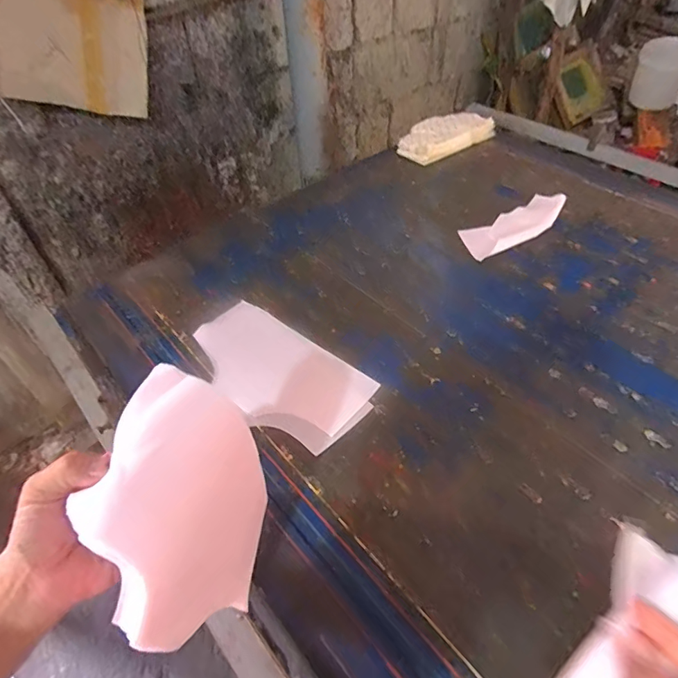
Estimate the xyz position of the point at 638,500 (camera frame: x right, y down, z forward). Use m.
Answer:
(0.386, 0.209, 0.589)

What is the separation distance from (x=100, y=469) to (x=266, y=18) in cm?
157.6

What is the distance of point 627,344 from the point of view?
772 mm

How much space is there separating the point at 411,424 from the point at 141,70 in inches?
49.11

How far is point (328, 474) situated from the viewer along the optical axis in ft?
2.083

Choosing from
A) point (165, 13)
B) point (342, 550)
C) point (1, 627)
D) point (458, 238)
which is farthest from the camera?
point (165, 13)

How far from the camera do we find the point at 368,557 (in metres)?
0.554

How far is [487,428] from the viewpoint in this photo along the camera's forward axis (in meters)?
0.669

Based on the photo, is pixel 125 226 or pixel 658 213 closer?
pixel 658 213

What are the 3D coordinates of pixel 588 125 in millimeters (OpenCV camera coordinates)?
(1069, -918, 1960)

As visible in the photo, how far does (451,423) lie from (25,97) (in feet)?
4.222

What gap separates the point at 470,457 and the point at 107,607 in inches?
51.23

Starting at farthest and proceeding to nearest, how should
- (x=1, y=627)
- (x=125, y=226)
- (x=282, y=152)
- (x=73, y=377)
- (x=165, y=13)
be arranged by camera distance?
(x=282, y=152), (x=125, y=226), (x=165, y=13), (x=73, y=377), (x=1, y=627)

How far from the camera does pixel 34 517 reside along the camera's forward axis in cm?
32.4

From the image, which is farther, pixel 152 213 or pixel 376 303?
pixel 152 213

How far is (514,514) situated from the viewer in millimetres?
588

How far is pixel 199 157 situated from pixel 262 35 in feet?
1.417

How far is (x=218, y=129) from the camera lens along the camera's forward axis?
60.96 inches

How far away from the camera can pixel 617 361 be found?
75.0 centimetres

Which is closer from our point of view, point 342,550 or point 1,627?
point 1,627

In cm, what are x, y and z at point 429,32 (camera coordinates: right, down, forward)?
(37.3, -126.1, 188.2)

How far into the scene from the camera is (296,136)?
5.331 feet

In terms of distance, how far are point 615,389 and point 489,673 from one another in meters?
0.452
